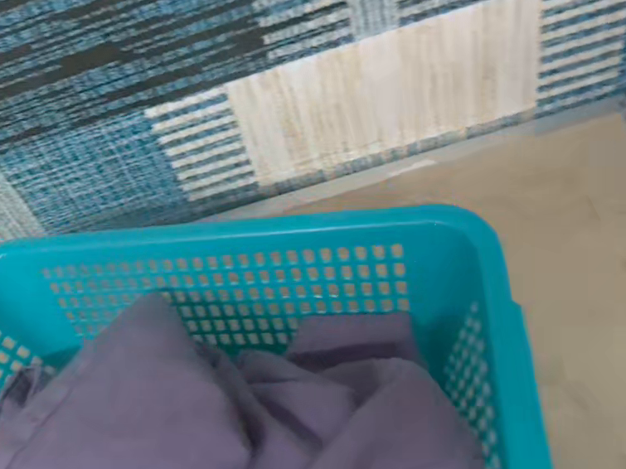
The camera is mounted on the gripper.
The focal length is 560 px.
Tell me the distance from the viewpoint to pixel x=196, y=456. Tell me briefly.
Estimated at 27.0 cm.

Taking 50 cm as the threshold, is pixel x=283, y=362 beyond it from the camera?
No.

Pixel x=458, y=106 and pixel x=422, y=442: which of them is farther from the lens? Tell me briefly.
Pixel x=458, y=106.

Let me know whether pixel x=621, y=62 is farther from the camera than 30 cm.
Yes.

